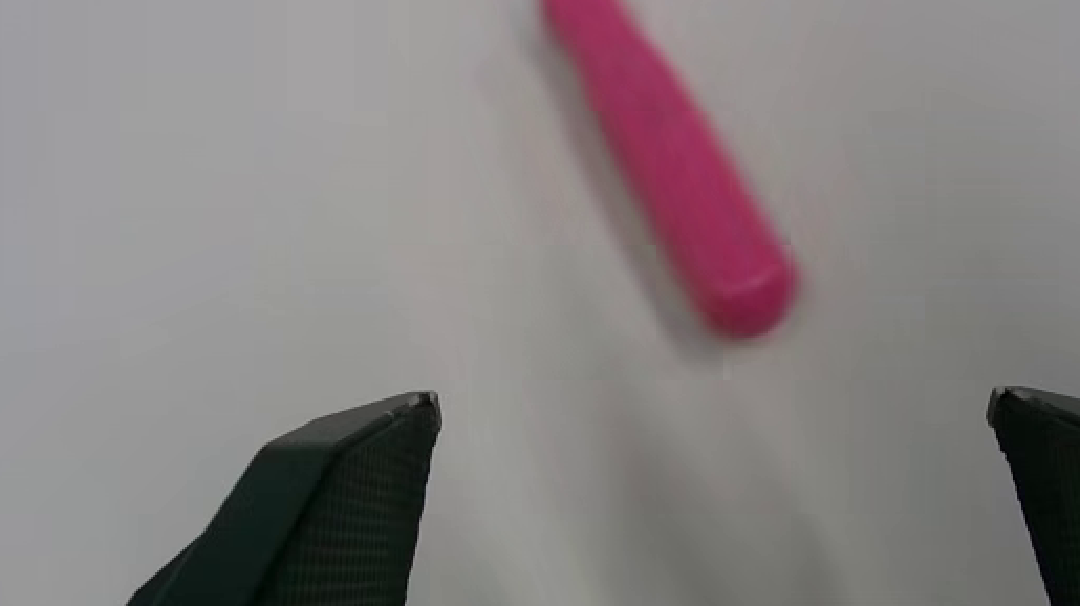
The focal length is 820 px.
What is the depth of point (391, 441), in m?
0.09
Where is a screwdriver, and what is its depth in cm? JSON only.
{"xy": [732, 267], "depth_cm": 15.9}
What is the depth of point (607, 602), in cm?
15.4
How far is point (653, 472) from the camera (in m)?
0.16
